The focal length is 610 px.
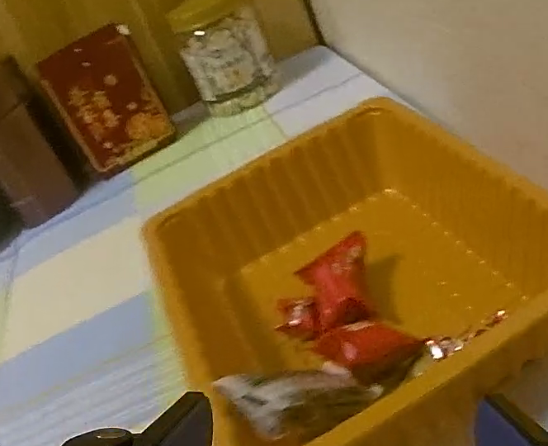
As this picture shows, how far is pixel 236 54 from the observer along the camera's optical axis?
69.9 centimetres

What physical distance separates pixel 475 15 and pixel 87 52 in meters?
0.449

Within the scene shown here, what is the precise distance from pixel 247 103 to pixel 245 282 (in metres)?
0.321

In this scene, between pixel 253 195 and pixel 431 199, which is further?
pixel 253 195

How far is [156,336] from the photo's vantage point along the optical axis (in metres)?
0.461

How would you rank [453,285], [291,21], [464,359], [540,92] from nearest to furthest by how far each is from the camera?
[464,359], [540,92], [453,285], [291,21]

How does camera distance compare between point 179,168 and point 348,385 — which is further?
point 179,168

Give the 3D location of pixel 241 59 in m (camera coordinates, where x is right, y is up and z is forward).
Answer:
(-0.040, 0.189, 0.704)

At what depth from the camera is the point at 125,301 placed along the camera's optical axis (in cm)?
51.9

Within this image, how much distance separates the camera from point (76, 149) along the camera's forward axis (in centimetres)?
76.0

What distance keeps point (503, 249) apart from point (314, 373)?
0.452ft

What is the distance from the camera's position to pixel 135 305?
50.7 centimetres

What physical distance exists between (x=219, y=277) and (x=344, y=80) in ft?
1.062

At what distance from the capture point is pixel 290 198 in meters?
0.474

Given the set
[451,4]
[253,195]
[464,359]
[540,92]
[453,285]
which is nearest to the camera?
[464,359]

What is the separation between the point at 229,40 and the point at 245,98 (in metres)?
0.073

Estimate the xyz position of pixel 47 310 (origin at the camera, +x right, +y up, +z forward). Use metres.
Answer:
(-0.219, -0.081, 0.565)

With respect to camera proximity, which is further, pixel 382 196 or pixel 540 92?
pixel 382 196

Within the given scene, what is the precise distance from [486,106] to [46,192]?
0.521 metres

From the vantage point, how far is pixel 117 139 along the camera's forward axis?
0.719 meters

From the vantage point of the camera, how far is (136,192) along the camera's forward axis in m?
0.683

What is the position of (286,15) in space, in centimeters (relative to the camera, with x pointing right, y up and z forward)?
(1.3, 27.8, 79.7)

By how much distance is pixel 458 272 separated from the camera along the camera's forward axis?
0.382m
